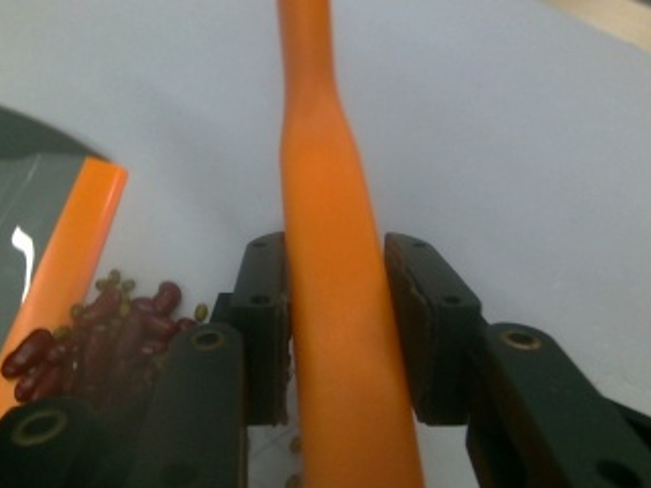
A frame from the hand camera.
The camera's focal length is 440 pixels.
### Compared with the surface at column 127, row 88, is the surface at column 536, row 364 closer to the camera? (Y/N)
Y

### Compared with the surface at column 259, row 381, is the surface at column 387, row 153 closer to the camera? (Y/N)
N

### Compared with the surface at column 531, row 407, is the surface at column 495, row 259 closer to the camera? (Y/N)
N

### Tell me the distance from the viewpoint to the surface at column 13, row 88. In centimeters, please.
19 centimetres

